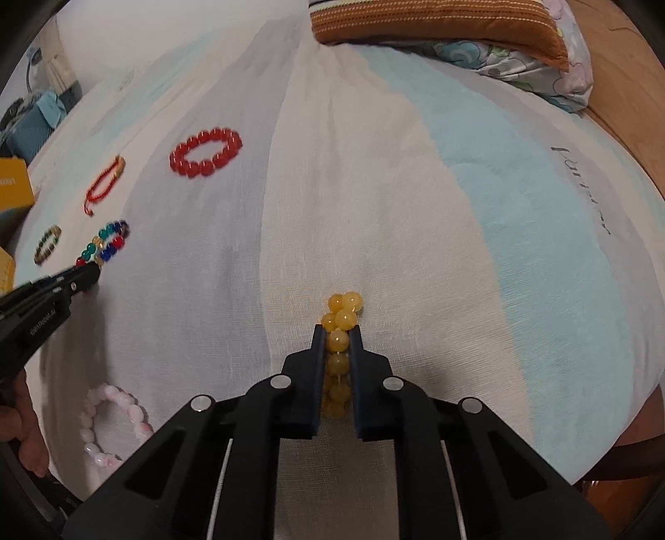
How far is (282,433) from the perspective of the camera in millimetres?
61

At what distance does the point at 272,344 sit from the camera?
12.1cm

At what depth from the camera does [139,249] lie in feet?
0.484

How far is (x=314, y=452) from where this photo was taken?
97 millimetres

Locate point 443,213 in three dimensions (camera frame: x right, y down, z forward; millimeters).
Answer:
(69, -38, 159)

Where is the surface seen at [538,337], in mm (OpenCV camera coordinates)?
(120, 41, 116)

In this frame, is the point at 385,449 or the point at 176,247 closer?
the point at 385,449

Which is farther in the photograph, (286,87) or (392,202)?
(286,87)

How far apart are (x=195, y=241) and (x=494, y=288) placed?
19.1 cm

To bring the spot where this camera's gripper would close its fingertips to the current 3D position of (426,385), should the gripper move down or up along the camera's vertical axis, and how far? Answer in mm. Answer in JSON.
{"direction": "down", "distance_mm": 19}

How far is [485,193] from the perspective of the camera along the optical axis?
0.553ft

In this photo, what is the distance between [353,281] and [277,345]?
2.06 inches

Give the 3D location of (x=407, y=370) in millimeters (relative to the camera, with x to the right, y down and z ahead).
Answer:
(33, 49, 114)

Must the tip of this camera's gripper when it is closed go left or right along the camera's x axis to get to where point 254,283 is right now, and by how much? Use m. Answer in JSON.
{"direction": "left", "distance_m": 0.048}

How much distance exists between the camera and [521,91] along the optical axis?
36.1 centimetres

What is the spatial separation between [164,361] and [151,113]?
17.40 inches

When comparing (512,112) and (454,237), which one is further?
(512,112)

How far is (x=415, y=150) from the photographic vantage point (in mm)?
193

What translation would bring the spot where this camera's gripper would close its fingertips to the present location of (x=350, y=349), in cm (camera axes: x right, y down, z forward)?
(0.3, -0.4, -2.7)

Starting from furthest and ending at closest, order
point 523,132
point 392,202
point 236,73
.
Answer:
point 236,73
point 523,132
point 392,202

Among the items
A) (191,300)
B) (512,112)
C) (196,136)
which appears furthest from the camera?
(512,112)

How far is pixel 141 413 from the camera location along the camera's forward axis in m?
0.096

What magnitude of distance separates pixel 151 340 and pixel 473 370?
0.598 ft

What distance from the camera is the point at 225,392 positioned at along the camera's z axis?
0.358ft

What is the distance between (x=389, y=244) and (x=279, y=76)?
0.366 meters

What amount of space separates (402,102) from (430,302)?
24.5cm

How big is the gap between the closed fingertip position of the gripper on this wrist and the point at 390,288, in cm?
3.8
